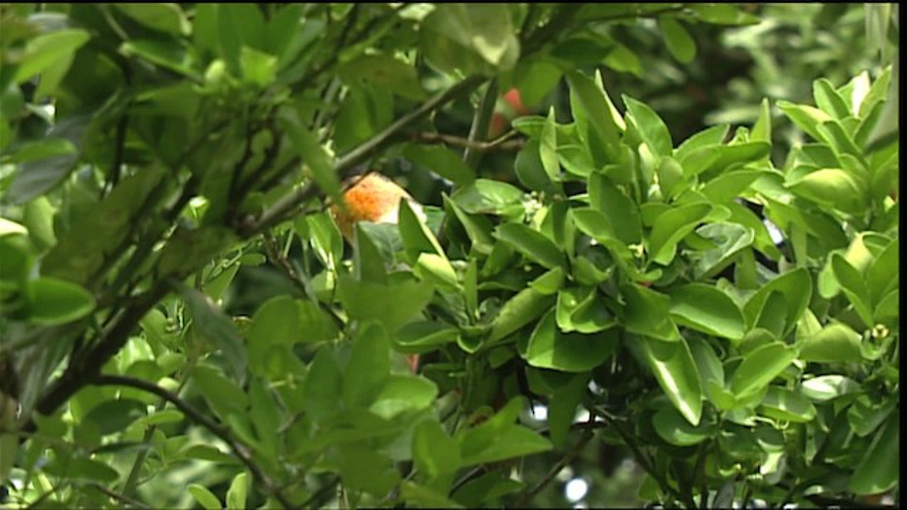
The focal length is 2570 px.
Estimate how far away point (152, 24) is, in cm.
151.5
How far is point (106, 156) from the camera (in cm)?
160.8
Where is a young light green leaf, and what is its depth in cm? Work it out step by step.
Position in the image: (567, 347)
Opposite edges: (527, 346), (614, 349)
Apparent span = √((614 - 527)² + (349 - 346)²) = 87 px
True span ≈ 6.8 cm
Depth = focal length × true span / apparent span = 2570 × 6.8 / 87 = 200.9 cm
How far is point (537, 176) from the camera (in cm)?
209.3
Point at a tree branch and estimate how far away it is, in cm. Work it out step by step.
Position in the image: (355, 157)
Opposite edges: (241, 234), (476, 75)
Apparent span = √((476 - 241)² + (234 - 75)²) = 284 px
True span ≈ 17.9 cm
Depth = focal length × true span / apparent span = 2570 × 17.9 / 284 = 162.0 cm
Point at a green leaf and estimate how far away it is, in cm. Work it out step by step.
Position in the image: (312, 153)
Opposite edges: (284, 108), (342, 201)
Apparent span = √((342 - 284)² + (201 - 108)²) = 110 px
True span ≈ 6.6 cm
Depth = focal length × true span / apparent span = 2570 × 6.6 / 110 = 154.2 cm
